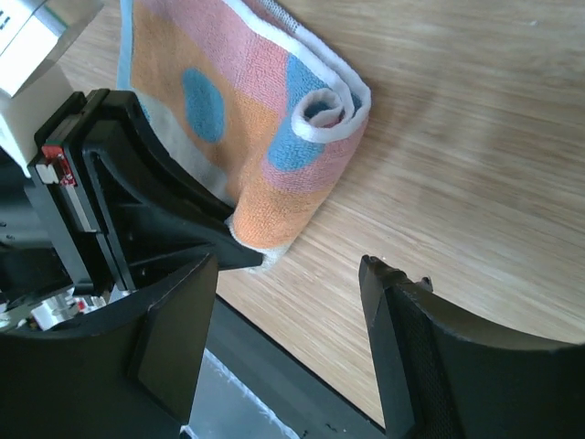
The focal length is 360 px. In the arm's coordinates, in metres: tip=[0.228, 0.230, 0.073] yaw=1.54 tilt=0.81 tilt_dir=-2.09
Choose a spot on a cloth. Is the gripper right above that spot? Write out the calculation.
Cloth: at (250, 102)
Going straight down, the gripper lands at: (369, 210)
Gap right in the picture ~ -0.068 m
Gap up in the picture ~ 0.048 m
Picture right, in the arm's axes = (cos(yaw), sin(yaw)) = (cos(1.54), sin(1.54)) = (0.031, 1.000)
Picture up, in the arm's axes = (-sin(yaw), cos(yaw)) = (-1.000, 0.031)
Move = gap right * picture right + gap up * picture up = -0.068 * (0.031, 1.000) + 0.048 * (-1.000, 0.031) = (-0.050, -0.067) m
New position = tip + move = (0.228, 0.230) + (-0.050, -0.067) = (0.178, 0.163) m
Length of the move = sqrt((-0.050)**2 + (-0.067)**2) = 0.084 m
Lined up (within 0.02 m)? 0.084 >= 0.02, so no
